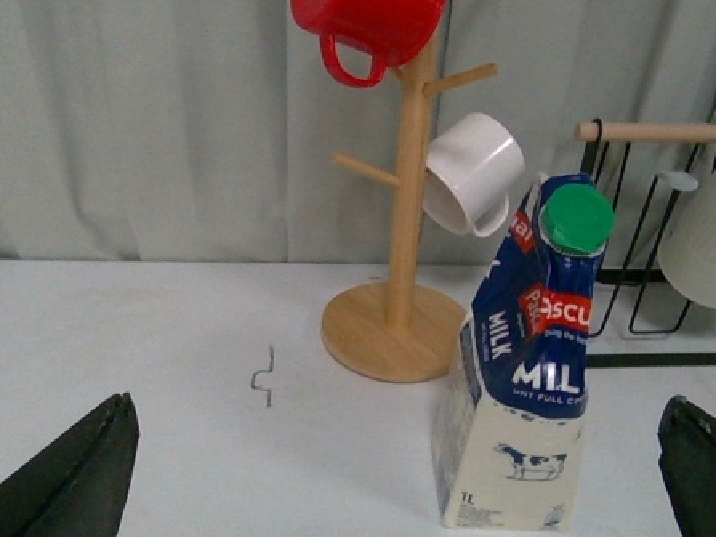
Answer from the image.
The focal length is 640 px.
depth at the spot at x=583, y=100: 53.6 cm
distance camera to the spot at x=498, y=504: 36.0 cm
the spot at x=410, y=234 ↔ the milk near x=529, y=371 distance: 19.2 cm
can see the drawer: 0
